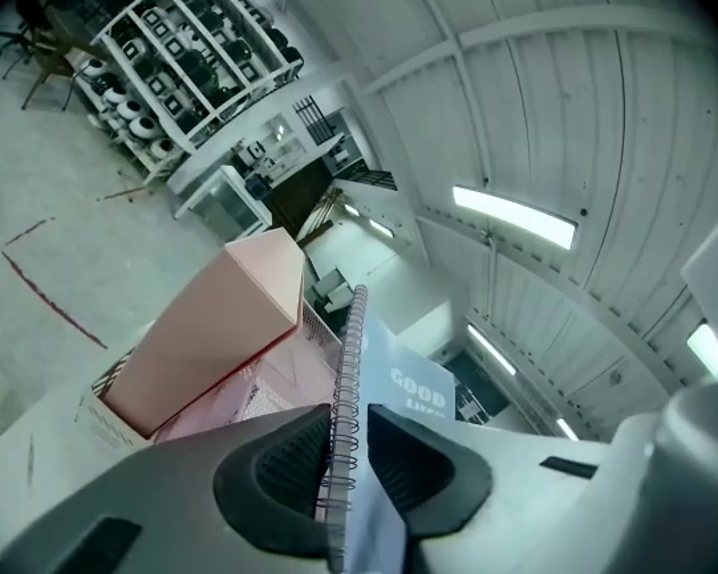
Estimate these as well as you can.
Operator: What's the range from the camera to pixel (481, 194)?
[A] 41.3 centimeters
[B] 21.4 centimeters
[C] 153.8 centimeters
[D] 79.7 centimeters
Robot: [C] 153.8 centimeters
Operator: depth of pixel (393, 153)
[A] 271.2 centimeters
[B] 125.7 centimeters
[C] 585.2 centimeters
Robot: [A] 271.2 centimeters
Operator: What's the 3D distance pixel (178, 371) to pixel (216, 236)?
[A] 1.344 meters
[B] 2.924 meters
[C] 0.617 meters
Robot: [B] 2.924 meters
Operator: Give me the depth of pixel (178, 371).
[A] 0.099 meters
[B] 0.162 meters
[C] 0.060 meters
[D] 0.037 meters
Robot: [A] 0.099 meters
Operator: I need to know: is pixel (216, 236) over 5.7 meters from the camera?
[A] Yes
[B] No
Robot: [B] No
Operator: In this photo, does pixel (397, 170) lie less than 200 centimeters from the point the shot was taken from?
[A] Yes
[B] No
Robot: [B] No
